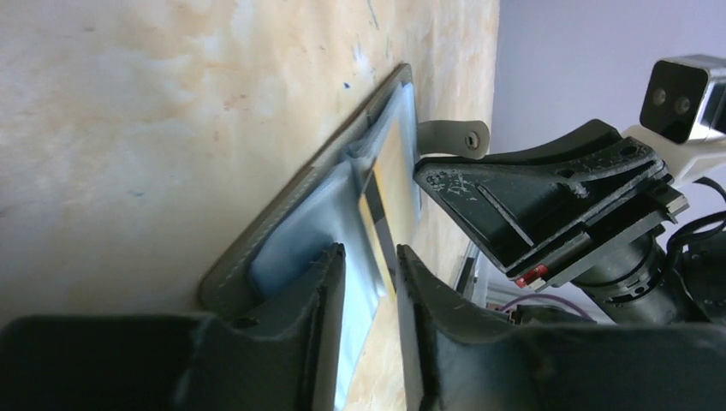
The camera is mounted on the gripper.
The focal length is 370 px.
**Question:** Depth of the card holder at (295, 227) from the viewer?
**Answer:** The depth is 12.5 cm.

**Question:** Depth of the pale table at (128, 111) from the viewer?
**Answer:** The depth is 7.4 cm.

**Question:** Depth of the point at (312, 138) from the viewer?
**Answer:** The depth is 13.4 cm.

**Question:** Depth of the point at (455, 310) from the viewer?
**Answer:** The depth is 8.1 cm.

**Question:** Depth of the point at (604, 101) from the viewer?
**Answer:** The depth is 53.8 cm.

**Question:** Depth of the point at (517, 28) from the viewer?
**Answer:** The depth is 53.1 cm.

